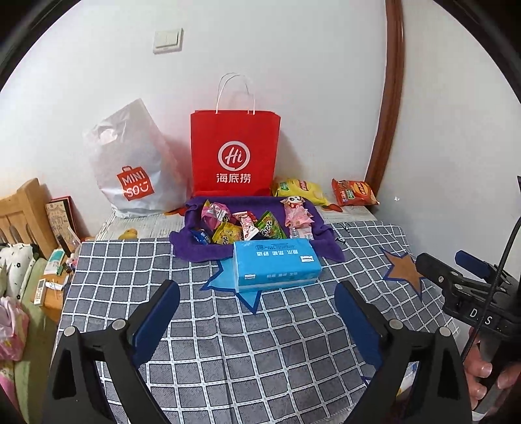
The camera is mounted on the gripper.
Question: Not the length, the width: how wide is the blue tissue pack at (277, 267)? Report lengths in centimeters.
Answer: Something like 9.2 centimeters.

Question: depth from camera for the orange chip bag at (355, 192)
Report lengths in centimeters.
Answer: 67.6 centimeters.

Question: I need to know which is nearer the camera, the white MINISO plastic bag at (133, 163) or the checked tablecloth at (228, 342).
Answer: Pretty sure it's the checked tablecloth.

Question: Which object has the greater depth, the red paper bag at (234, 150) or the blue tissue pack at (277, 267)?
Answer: The red paper bag is more distant.

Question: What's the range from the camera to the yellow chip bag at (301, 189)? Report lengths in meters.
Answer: Close to 0.633 meters.

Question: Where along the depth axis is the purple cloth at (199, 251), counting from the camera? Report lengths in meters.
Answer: About 0.390 meters.

